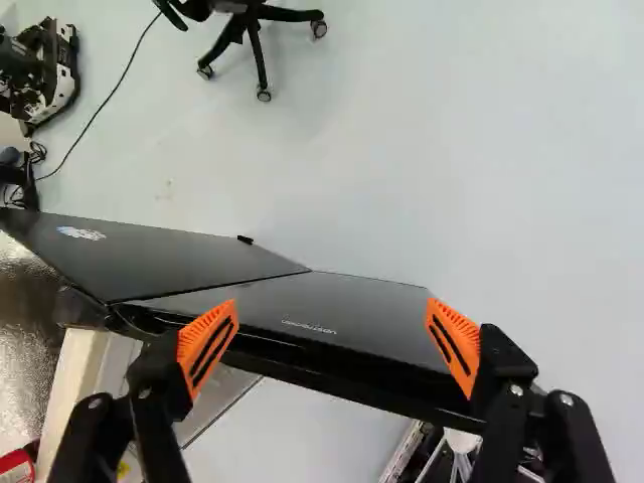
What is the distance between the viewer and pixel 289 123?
1111 mm

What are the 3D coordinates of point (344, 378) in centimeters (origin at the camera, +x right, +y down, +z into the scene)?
(1.0, 11.1, 21.1)

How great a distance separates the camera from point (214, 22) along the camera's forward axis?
1232 mm

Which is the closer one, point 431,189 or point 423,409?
point 423,409

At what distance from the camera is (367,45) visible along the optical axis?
103.5cm

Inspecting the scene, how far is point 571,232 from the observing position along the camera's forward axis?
838mm

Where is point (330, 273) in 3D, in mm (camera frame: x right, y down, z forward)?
(-9, 86, 1017)

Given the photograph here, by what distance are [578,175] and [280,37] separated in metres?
1.395

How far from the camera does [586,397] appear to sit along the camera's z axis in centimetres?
80.1

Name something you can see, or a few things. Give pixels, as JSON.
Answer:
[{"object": "red can", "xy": [17, 466]}]

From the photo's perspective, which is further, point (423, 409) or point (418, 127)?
point (418, 127)

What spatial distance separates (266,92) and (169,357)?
1276mm

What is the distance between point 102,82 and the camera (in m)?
1.433

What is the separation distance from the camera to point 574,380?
2.671ft

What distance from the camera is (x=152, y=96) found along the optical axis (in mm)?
1318

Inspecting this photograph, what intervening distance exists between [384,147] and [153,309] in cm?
98.0

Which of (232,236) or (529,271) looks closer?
(529,271)

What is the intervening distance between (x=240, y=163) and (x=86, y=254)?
0.911 m
